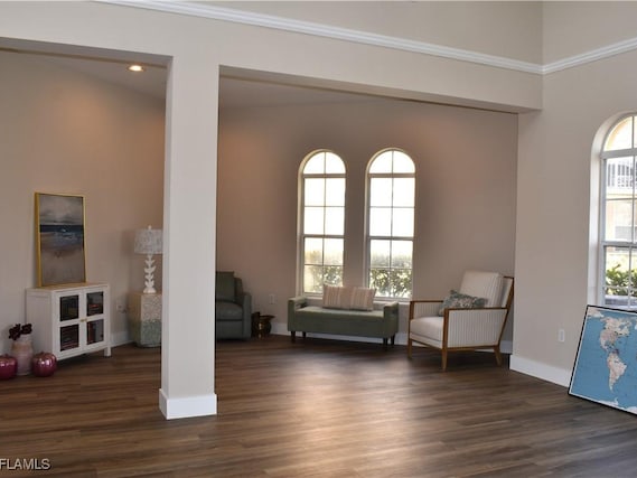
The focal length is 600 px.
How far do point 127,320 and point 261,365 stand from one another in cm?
202

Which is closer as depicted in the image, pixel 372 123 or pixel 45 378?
pixel 45 378

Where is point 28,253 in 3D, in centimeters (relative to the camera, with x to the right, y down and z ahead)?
(-273, 14, 576)

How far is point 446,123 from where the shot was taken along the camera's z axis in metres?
7.08

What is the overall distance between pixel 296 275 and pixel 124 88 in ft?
9.94

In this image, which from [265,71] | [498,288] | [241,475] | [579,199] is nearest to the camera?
[241,475]

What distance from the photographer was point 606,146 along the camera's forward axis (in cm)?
517

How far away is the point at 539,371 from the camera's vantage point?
5667 mm

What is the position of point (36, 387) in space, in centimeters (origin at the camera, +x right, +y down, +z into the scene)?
(-236, 124, 510)

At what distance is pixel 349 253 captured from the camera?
754 centimetres

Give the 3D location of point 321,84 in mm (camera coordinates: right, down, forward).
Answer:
(28, -1231, 4813)

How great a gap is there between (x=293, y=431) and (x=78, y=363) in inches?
115

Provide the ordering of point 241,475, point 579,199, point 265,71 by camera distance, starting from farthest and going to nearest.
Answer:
point 579,199, point 265,71, point 241,475

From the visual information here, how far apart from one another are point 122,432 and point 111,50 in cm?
255

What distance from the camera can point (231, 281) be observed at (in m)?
7.60

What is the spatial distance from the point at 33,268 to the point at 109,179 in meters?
1.40

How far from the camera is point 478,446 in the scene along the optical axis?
152 inches

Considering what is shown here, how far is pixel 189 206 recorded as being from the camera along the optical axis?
14.1 feet

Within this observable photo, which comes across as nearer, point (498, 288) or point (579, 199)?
point (579, 199)

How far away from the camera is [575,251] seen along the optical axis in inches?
210

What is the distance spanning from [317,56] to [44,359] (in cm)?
356

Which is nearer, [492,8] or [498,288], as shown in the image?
[492,8]

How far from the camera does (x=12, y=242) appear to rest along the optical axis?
221 inches
